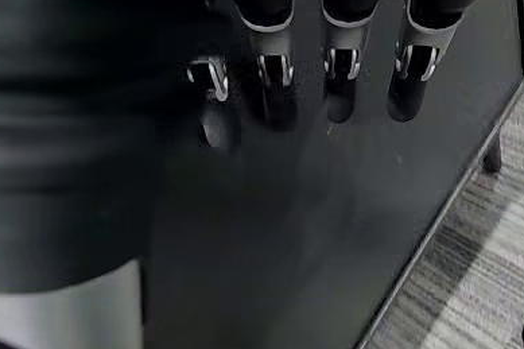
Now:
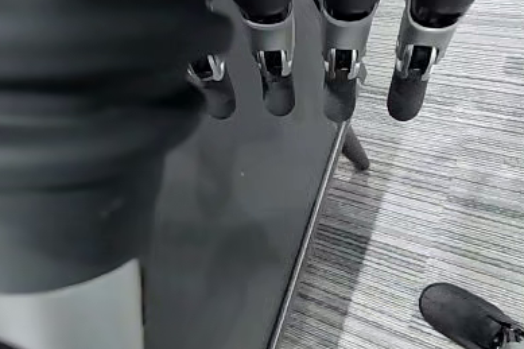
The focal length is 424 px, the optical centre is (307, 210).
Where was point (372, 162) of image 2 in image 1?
[505, 166]
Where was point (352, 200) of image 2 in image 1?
[471, 201]
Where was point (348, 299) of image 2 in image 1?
[443, 302]
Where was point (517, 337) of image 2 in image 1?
out of view
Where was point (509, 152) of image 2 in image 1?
out of view
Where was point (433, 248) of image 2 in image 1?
out of view
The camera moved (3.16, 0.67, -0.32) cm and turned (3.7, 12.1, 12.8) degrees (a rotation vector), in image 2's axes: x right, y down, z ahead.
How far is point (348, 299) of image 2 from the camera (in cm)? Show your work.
In image 1: (443, 302)
Lens distortion: small
With the camera's turn undone = (443, 302) rotated by (-3.7, -12.1, -12.8) degrees = (370, 304)
Disparity in x = 370 − 348 = 22 px
Pixels from centre = 370 − 307 = 63 px
Depth = (focal length × move right − pixels from centre × move ahead) / disparity = (424 × 3.16 − 63 × (-0.32)) / 22 = (1339.84 − (-20.16)) / 22 = 1360 / 22 = 61.8 cm
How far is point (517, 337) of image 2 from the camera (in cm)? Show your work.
In image 1: out of view, so can't triangulate
Estimated depth ≈ 49.6 cm
